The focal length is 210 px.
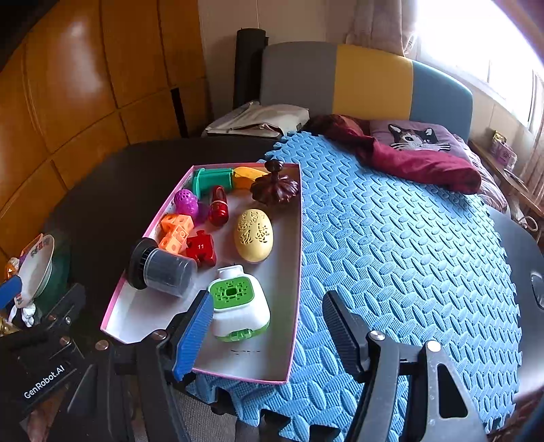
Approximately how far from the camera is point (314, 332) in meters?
0.179

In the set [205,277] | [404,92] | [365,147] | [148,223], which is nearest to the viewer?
[205,277]

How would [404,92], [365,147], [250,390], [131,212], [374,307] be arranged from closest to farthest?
[250,390]
[374,307]
[131,212]
[365,147]
[404,92]

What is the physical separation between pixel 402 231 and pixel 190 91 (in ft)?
4.510

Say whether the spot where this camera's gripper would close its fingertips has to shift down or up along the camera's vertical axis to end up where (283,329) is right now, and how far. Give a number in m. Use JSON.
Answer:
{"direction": "down", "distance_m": 0.049}

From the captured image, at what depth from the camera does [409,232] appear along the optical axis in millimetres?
254

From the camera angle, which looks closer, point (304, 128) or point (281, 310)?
point (281, 310)

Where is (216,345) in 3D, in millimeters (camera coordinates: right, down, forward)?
(-48, 101, 173)

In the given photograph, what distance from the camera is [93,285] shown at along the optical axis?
0.822ft

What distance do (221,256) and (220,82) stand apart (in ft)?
4.726

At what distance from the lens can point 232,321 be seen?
0.143 metres

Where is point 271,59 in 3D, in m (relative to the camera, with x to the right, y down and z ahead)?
(0.021, -0.898, 0.771)

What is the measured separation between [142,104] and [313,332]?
116.5 centimetres

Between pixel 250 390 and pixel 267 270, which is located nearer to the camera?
pixel 250 390

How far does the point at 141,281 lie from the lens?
184 mm

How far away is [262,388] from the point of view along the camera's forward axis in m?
0.147

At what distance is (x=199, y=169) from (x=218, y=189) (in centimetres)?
5.7

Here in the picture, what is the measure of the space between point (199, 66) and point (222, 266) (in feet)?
4.757

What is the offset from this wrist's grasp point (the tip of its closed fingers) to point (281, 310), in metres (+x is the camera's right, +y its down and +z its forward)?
(0.013, 0.034, 0.065)

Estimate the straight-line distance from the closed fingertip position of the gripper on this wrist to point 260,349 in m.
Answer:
0.076

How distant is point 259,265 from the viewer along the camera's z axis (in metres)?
0.230

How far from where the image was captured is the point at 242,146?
492 millimetres

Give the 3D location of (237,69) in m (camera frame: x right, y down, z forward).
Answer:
(-0.167, -0.950, 0.895)

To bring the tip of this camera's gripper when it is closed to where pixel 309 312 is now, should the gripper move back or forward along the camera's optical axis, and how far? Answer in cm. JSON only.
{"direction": "forward", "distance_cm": 6.4}

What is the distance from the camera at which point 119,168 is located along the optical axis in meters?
0.527

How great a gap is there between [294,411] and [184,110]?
4.637 ft

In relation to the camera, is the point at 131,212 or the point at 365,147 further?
the point at 365,147
